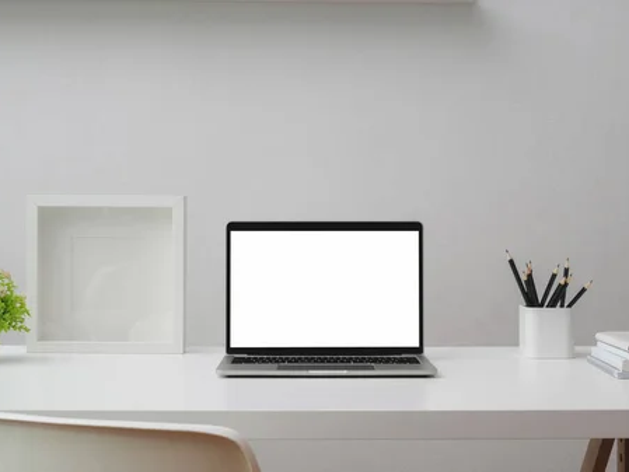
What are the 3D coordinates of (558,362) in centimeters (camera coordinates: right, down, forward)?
(49, 25, 169)

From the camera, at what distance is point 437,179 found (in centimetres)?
268

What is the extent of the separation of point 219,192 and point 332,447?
0.89 meters

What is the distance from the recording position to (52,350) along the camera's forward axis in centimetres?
175

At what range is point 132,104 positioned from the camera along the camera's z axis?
2.66 meters

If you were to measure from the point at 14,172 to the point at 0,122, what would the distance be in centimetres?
16

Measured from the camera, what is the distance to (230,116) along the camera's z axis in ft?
8.72

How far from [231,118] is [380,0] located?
59cm

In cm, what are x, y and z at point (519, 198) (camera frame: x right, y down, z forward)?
(66, -12, 268)

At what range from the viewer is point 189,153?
2659mm

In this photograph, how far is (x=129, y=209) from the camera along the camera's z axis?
5.83ft

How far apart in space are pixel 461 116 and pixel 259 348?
4.25 feet

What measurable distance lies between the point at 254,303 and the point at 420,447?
122 centimetres

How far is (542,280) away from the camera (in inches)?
107

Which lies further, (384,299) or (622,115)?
(622,115)

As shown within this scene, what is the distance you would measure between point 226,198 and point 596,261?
1.21 m

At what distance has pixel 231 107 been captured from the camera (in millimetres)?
2659

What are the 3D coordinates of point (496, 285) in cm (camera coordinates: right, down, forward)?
(59, 16, 270)

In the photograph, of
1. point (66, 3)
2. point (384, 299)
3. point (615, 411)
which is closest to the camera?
point (615, 411)

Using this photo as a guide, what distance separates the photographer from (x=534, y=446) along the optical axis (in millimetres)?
2696

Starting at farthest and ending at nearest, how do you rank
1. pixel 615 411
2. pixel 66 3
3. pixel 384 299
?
pixel 66 3
pixel 384 299
pixel 615 411

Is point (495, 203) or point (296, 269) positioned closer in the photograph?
point (296, 269)

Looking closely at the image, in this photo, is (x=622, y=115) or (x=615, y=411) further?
(x=622, y=115)
